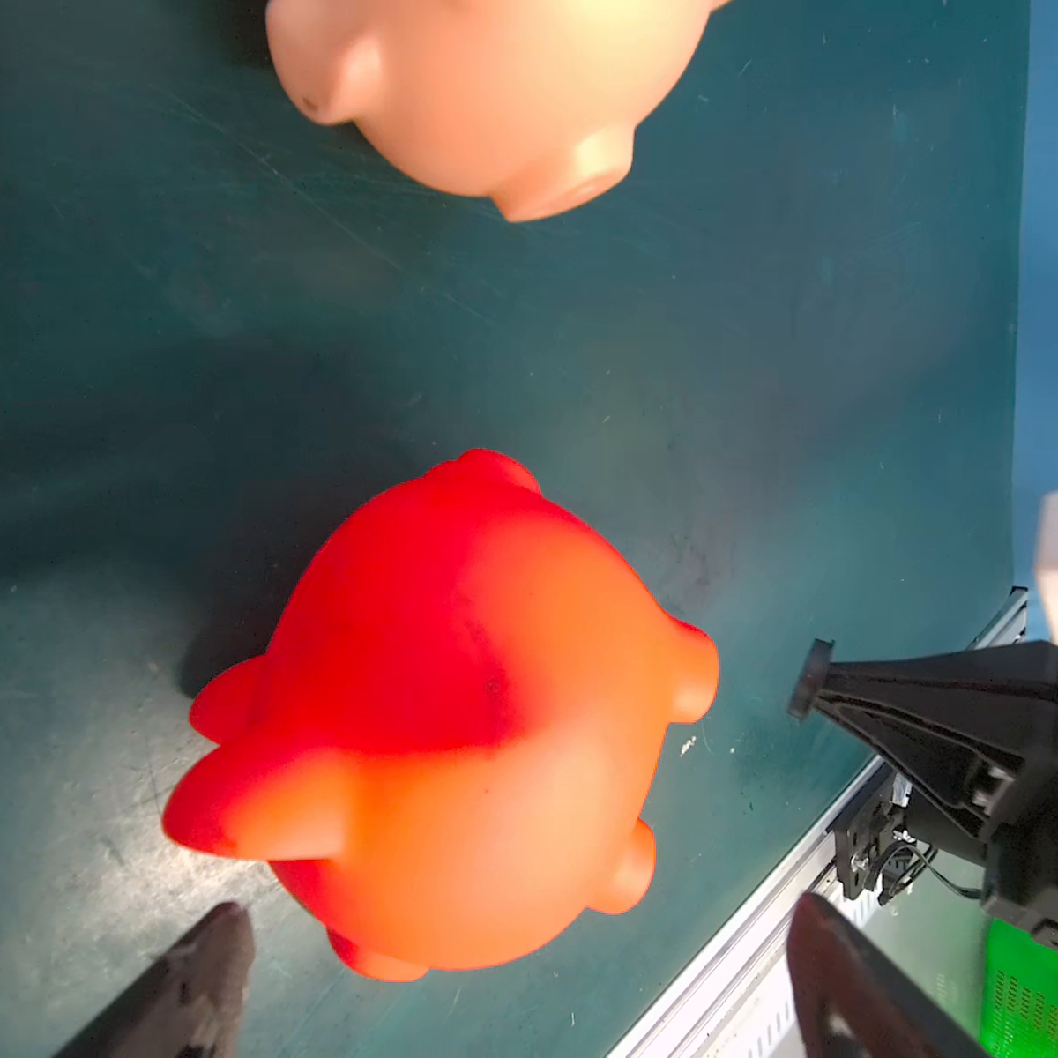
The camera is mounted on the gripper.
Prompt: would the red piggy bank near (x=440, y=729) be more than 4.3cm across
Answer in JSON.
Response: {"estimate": true}

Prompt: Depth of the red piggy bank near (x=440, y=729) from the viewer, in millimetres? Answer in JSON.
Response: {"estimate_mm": 108}

